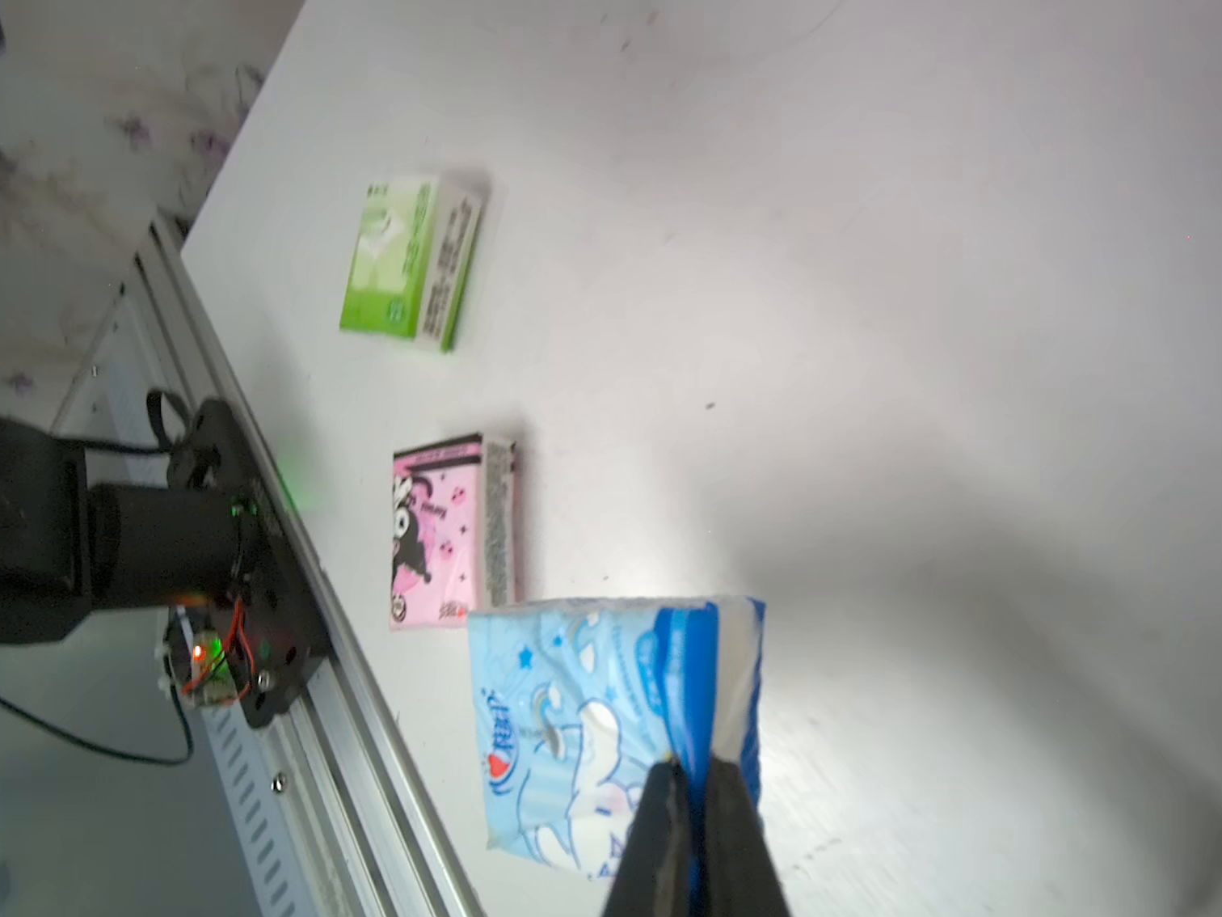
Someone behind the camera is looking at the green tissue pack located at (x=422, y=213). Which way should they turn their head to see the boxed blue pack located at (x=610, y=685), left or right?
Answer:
right
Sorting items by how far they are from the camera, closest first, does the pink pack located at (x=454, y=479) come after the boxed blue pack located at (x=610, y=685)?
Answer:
yes
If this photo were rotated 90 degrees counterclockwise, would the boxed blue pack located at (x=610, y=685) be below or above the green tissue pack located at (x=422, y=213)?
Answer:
above
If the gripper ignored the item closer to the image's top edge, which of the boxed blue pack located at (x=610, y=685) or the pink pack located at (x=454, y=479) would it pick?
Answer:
the boxed blue pack
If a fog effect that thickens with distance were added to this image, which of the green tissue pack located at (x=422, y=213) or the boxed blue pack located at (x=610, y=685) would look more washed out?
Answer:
the green tissue pack
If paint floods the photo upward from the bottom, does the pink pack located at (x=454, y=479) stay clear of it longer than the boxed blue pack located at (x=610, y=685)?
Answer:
yes
